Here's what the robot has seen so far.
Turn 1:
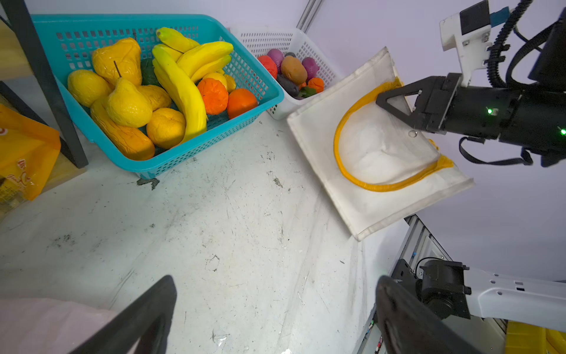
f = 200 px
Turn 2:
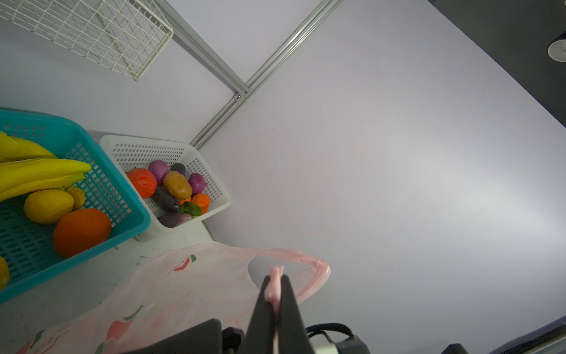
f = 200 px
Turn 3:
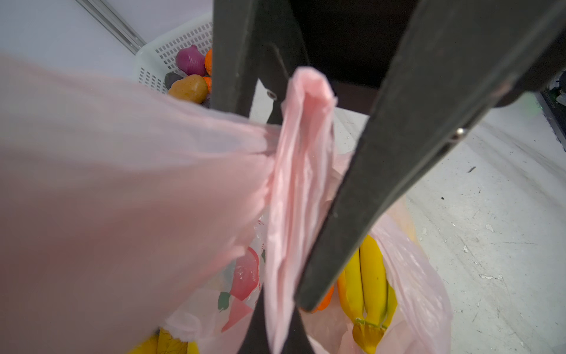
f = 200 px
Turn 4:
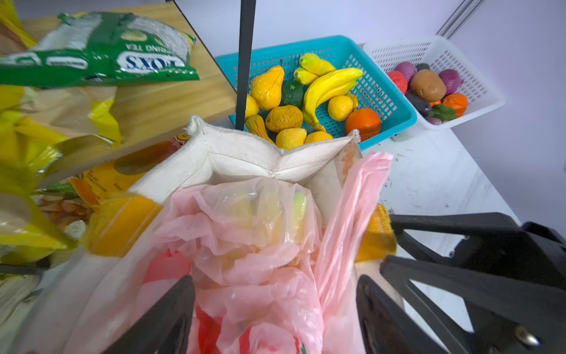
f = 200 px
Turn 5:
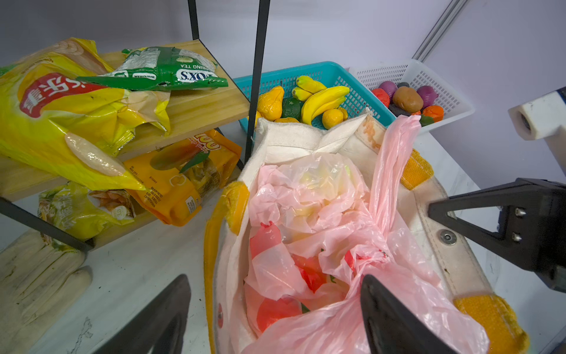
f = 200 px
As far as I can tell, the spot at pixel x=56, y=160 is 16.8 cm from the camera.
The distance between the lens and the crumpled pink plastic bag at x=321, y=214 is 20.5 cm.
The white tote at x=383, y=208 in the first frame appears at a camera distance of 41.6 cm.
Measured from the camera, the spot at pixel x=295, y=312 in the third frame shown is 7.1 cm away.
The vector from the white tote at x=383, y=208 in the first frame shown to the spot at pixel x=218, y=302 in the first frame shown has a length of 35.0 cm.
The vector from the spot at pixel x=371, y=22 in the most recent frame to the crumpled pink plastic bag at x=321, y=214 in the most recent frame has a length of 60.0 cm.
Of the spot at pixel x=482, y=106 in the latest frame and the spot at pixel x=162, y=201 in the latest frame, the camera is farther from the spot at pixel x=482, y=106 in the latest frame.
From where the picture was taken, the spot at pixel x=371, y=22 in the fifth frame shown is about 55.6 cm away.
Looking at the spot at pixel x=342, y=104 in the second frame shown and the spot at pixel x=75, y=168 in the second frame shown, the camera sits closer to the spot at pixel x=75, y=168 in the second frame shown.
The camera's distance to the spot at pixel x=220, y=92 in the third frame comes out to 6.2 cm.
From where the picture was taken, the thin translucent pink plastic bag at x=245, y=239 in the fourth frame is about 15.2 cm away.
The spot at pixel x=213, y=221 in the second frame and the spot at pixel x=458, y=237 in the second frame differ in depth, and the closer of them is the spot at pixel x=458, y=237 in the second frame.
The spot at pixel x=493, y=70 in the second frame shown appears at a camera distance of 52.2 cm.
